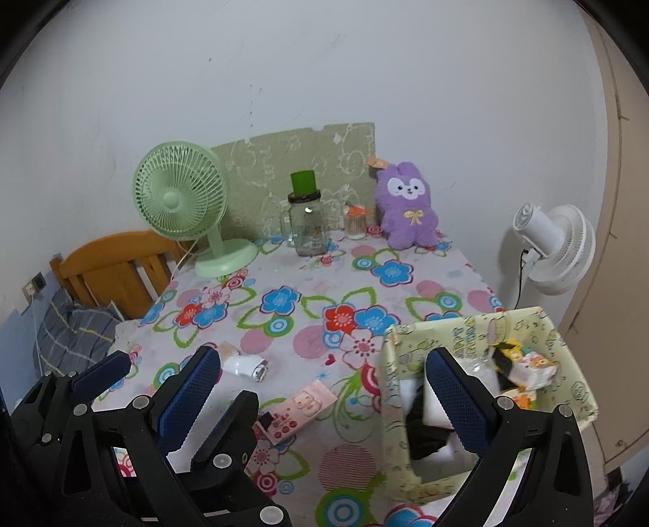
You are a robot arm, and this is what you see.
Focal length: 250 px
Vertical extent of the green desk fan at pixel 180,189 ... 29.9 cm
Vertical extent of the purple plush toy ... 15.5 cm
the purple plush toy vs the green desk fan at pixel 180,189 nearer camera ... The green desk fan
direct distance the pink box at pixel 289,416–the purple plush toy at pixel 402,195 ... 48.3 cm
